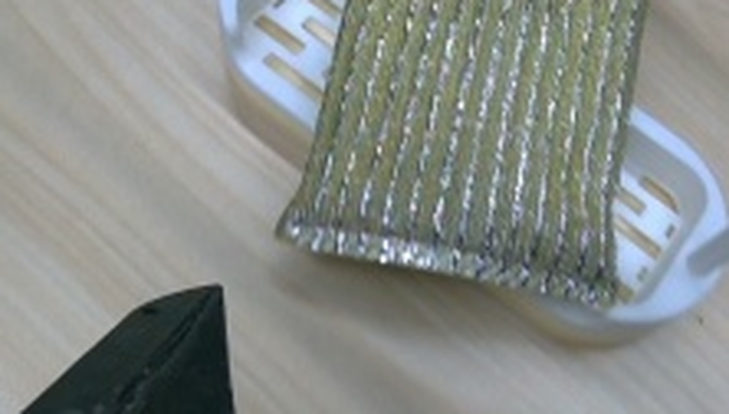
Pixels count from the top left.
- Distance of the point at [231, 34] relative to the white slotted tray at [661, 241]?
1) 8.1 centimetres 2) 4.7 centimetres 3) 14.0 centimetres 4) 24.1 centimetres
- 3)
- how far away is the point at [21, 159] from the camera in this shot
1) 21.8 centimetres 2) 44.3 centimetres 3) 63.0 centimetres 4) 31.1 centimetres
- 1)
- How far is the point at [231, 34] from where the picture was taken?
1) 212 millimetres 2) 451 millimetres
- 1)
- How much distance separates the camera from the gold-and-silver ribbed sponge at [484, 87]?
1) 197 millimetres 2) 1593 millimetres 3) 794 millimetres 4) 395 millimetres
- 1)
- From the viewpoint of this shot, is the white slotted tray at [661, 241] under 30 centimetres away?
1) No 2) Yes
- 2)
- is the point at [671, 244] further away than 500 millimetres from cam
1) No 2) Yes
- 1)
